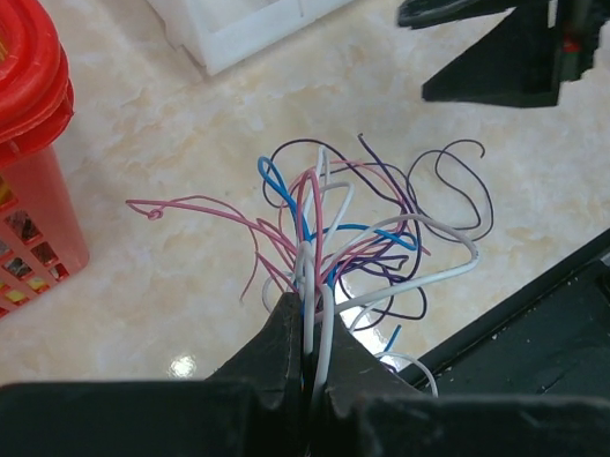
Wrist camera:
Quick one: depth of point 382,79? No need to be exact. Tell me briefly.
Looks like 0.45 metres.
Let me know the depth of point 21,12. No need to be exact. Answer in a sentence.
It's roughly 0.12 metres from the lens.
What's the camera depth reading for point 35,0? No need to be exact. Tell me briefly.
About 0.13 metres from the camera.
Checking: how far is point 467,148 from my camera right now? No need to be exact. Answer in a sentence.
I'd say 0.45 metres.
Which sits closer to the camera, point 258,319 or point 605,326, in this frame? Answer in a sentence.
Point 258,319 is closer.
For this image, determine the depth of point 168,97. No need to be exact. Tell me briefly.
Depth: 0.39 metres.
For the log: distance between point 258,319 and point 467,148? No need to be exact. Tell me briefly.
Estimated: 0.27 metres.
how far apart point 168,97 and point 35,0
No need to be exact. Tell me briefly.
0.28 metres
